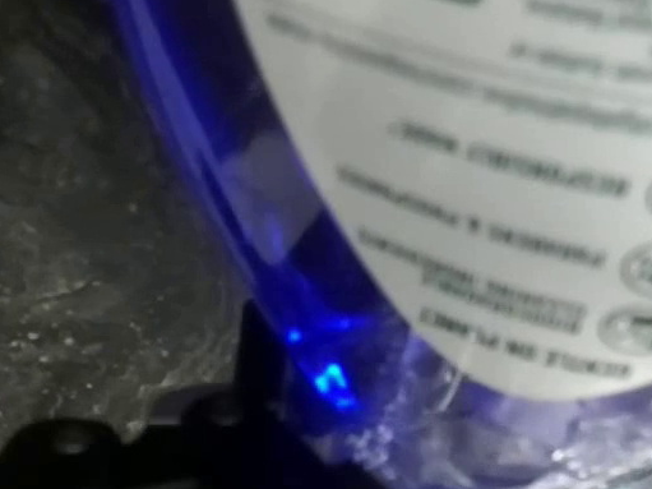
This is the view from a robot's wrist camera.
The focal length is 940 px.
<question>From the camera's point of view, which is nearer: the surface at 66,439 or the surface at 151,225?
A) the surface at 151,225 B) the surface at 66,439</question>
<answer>B) the surface at 66,439</answer>
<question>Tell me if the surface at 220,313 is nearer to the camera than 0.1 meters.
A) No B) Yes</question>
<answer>A) No</answer>
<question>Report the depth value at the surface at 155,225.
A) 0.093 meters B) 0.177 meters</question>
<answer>B) 0.177 meters</answer>
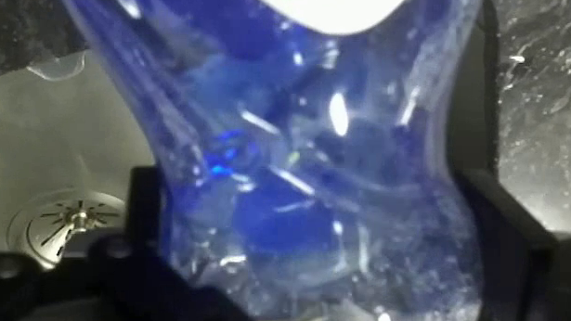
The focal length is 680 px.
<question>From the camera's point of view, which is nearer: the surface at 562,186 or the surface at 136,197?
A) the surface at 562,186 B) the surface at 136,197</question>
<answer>B) the surface at 136,197</answer>
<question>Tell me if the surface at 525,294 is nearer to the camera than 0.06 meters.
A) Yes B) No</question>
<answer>B) No</answer>
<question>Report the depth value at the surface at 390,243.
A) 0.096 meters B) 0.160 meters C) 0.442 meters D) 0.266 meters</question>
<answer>B) 0.160 meters</answer>
